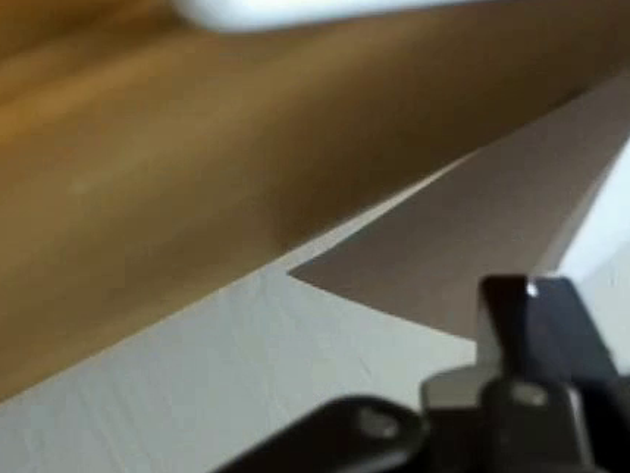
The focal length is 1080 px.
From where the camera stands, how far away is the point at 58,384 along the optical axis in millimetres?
365

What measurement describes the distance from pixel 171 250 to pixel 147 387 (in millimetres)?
124

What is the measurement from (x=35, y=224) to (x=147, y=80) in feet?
0.152

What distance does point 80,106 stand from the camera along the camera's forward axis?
0.467 feet

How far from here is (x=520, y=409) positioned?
124 millimetres

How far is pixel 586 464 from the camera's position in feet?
0.349

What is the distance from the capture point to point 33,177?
0.159m

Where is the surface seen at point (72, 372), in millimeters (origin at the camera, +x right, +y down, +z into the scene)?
(-82, 46, 367)

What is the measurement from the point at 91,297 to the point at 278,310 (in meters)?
0.129

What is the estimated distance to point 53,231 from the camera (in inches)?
7.48

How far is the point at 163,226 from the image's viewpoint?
23.0 centimetres

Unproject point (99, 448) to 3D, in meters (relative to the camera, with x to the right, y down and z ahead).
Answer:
(-0.071, 0.070, 0.360)

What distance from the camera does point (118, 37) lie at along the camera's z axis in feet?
0.454

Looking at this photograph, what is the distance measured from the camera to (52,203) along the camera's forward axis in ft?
0.573

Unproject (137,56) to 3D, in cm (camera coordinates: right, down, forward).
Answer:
(-2.3, -2.4, 14.2)
